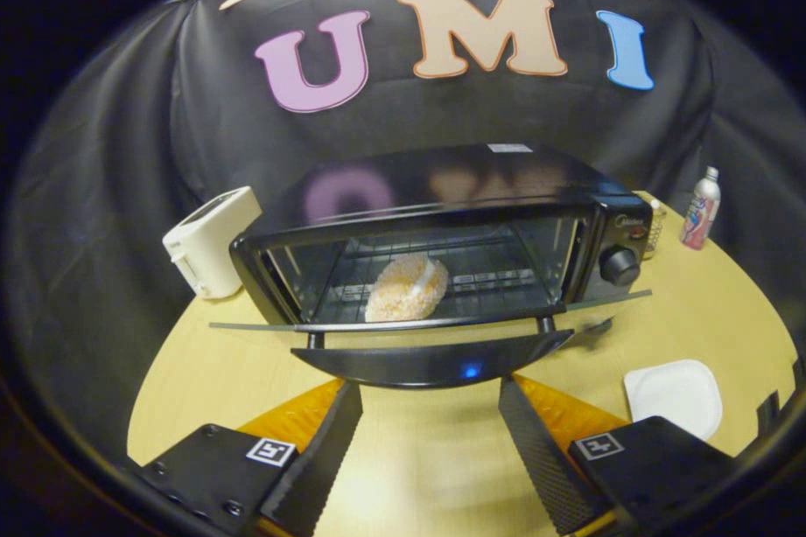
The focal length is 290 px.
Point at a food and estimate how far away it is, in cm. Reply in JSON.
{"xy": [406, 288], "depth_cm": 21.9}
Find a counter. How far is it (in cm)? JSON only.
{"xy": [428, 468], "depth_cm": 19.3}
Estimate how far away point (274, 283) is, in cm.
20.5
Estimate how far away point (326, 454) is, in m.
0.077
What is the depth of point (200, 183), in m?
0.607
